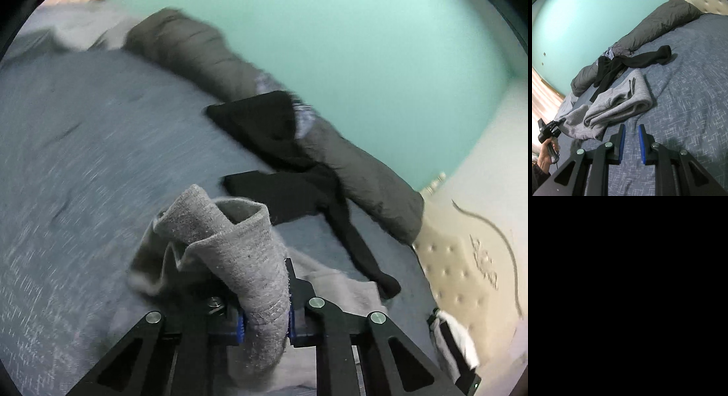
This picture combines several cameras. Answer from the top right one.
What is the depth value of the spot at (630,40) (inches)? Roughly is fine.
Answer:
28 inches.
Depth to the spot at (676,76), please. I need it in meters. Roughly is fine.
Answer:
0.24 meters.
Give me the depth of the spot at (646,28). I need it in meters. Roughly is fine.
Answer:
0.64 meters.
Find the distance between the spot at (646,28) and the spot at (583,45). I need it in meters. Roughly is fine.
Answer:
0.89 meters.
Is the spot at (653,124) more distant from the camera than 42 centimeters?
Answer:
No.
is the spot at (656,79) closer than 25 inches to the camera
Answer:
Yes.
